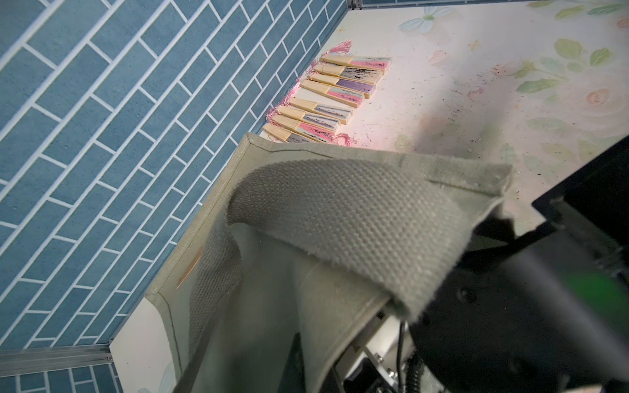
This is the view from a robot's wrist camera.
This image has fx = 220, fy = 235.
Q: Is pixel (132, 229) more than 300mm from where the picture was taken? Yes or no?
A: Yes
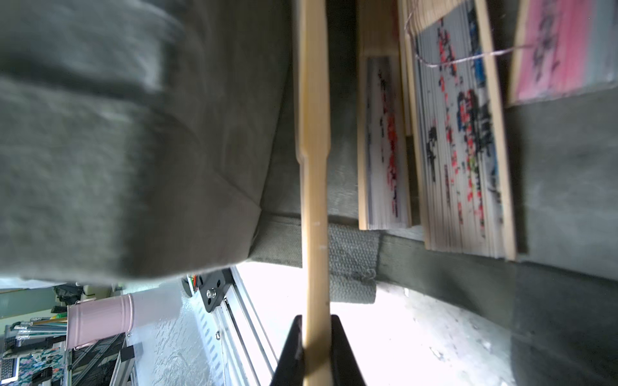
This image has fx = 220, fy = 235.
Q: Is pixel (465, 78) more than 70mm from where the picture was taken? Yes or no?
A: Yes
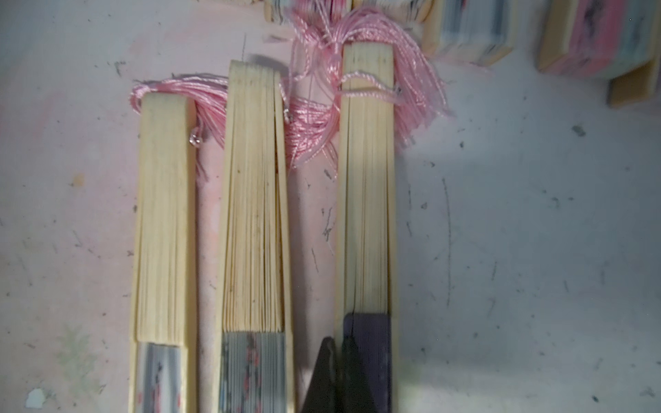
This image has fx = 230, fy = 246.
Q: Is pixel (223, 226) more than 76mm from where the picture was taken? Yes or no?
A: Yes
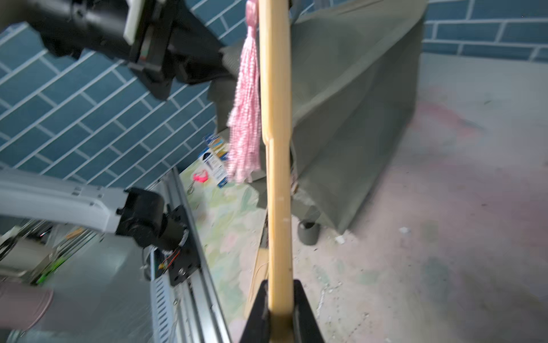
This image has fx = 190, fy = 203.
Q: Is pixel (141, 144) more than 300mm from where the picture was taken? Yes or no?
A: Yes
